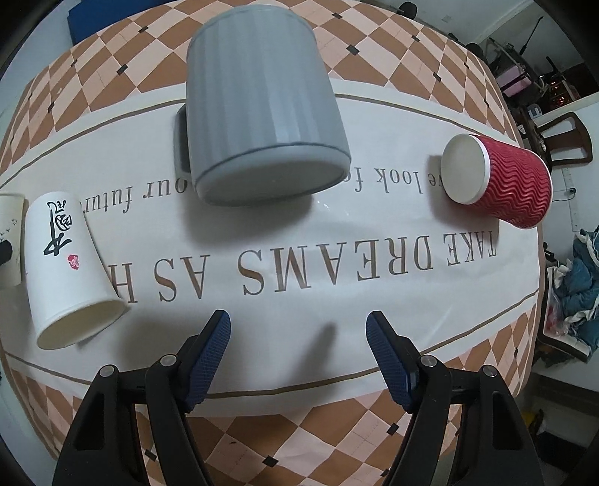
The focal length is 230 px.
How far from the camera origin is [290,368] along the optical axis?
147 millimetres

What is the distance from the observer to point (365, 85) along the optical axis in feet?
0.531

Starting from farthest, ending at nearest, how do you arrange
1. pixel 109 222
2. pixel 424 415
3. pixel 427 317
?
pixel 427 317 > pixel 109 222 > pixel 424 415

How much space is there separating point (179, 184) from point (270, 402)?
0.168 metres

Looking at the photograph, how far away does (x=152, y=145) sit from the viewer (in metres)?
0.131

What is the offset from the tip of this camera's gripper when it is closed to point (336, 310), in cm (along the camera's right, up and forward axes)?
(2.5, -0.2, 2.4)

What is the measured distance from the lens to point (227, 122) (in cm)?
7.1

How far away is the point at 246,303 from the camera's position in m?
0.143

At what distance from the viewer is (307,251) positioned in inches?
5.92

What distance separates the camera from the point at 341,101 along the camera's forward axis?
0.157 meters

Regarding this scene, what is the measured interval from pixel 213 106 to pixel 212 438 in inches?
8.72

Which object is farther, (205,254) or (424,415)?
(205,254)

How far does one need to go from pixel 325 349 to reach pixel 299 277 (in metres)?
0.055

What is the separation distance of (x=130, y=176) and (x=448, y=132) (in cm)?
29.2

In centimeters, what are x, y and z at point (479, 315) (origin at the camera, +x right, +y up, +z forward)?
(19.0, -6.4, 18.1)

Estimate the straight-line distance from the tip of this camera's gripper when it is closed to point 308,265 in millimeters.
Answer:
37

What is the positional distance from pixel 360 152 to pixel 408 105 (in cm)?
8.9

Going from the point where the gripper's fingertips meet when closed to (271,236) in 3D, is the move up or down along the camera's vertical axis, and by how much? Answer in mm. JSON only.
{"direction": "up", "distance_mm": 48}

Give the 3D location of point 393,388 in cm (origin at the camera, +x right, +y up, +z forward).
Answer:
(3.5, -5.0, 7.0)

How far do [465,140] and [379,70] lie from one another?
114 mm

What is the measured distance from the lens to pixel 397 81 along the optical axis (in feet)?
0.554

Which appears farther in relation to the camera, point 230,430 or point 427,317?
point 427,317

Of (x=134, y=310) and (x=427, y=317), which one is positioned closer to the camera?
(x=134, y=310)

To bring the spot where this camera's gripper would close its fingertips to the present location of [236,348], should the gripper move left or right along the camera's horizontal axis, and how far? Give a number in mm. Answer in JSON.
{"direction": "left", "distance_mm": 43}

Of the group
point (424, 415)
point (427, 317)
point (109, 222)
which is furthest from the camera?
point (427, 317)

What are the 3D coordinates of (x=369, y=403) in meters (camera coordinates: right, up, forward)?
(0.059, -0.126, 0.157)

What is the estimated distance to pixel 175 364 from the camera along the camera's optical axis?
6.8 cm
